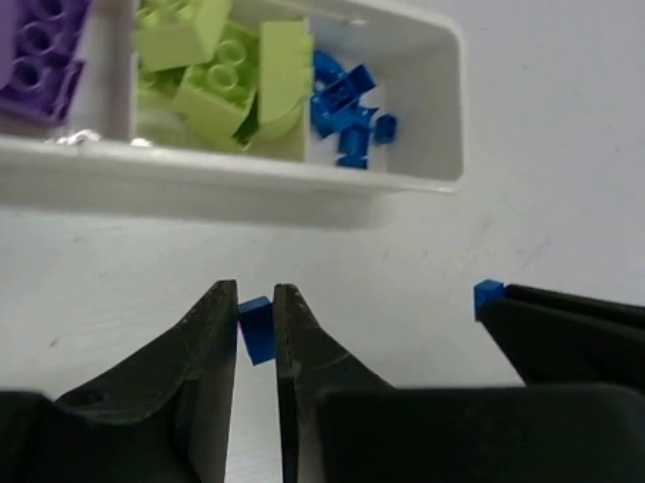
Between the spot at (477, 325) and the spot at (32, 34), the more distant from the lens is the spot at (477, 325).
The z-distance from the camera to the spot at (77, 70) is 242 millimeters.
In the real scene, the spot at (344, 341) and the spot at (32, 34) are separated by 224 millimeters, point to point.
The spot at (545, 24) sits 454 millimeters from the camera.
